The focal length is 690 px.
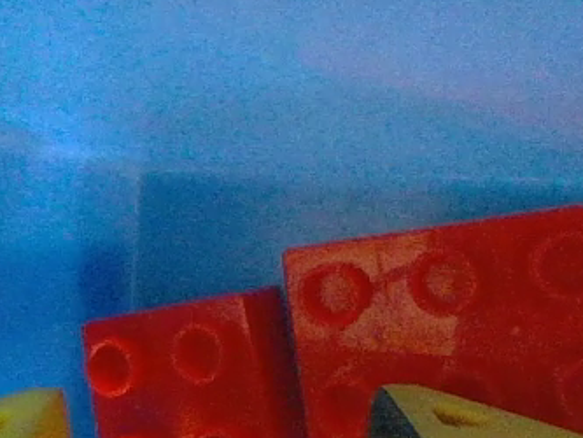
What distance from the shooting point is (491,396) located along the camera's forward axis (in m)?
0.09

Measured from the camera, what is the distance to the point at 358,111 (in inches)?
4.79

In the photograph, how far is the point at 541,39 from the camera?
4.42 inches

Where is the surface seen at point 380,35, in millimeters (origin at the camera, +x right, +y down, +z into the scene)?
(16, -32, 121)

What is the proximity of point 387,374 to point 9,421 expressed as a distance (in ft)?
0.16

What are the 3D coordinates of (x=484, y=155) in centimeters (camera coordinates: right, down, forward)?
(3.1, -1.1, 11.6)

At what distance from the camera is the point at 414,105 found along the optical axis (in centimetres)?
11.9

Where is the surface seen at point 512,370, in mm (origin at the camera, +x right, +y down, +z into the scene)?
(28, 19, 93)

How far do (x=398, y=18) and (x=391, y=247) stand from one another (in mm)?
45

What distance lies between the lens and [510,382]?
0.09 meters

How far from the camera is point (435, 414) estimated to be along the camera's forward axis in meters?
0.09

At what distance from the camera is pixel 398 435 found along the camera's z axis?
3.34 inches

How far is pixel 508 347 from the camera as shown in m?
0.09

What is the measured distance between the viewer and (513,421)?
0.273 feet
